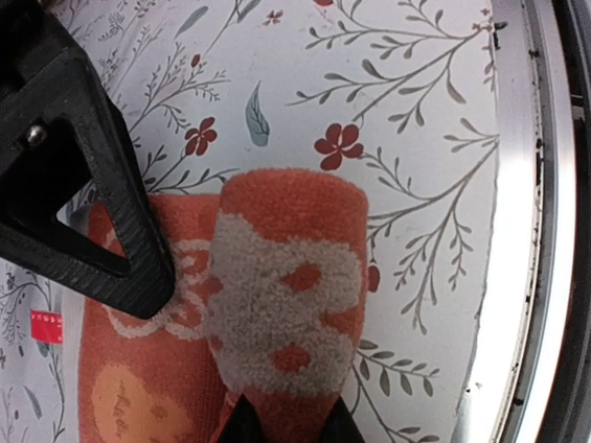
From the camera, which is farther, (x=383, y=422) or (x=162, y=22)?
(x=162, y=22)

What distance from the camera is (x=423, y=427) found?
0.095m

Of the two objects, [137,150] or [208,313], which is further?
[137,150]

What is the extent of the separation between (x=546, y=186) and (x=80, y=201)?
0.225 m

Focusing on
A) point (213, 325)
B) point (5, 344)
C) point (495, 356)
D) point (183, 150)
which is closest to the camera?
point (213, 325)

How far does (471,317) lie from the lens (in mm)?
98

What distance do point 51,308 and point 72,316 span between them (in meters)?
0.044

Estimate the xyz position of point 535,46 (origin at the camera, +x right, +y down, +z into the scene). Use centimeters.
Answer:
(11.0, -8.1, 12.5)

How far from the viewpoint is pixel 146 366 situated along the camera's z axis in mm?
121

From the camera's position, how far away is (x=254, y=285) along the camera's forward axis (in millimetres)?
78

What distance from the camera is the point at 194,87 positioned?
160 mm

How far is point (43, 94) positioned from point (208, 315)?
75 millimetres

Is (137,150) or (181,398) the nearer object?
(181,398)

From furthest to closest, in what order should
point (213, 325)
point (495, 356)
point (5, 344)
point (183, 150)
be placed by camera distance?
point (5, 344) → point (183, 150) → point (495, 356) → point (213, 325)

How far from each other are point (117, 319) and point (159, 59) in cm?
14.0

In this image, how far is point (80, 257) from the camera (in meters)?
0.092

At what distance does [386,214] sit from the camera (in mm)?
115

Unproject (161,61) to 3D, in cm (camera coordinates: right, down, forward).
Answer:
(-7.4, -9.0, 17.5)

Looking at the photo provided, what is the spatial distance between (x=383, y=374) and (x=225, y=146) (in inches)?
4.18

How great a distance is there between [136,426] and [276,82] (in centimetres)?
15.4

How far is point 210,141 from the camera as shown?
0.485 ft

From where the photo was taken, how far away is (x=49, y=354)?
159mm

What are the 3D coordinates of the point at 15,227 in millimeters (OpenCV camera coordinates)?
(-80, 1, 80)
